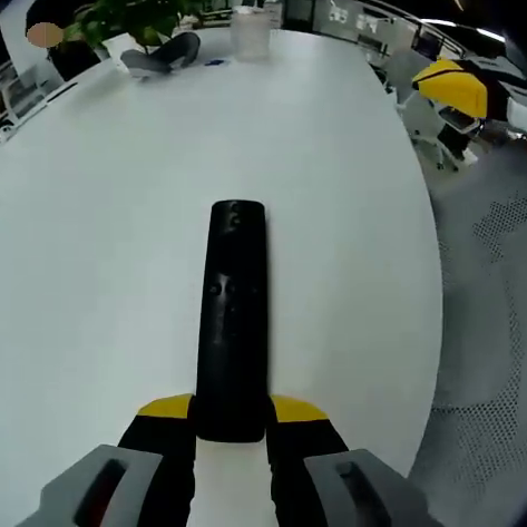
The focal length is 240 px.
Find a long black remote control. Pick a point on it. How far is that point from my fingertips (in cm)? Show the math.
Where the fingertips would meet: pixel (230, 371), depth ≈ 12.4 cm
Long black remote control: pixel (231, 401), depth ≈ 10.4 cm
Ahead = object depth − fingertip depth = 10.4 − 12.4 = -2.0 cm
Right of the fingertips ≈ 0.0 cm
Down from the fingertips ≈ 0.9 cm
Total distance = √(ahead² + right² + down²) = √((-2.0)² + 0.0² + 0.9²) = 2.2 cm
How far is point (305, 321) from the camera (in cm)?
13.9
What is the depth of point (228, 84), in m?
0.28
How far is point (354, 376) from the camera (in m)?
0.12
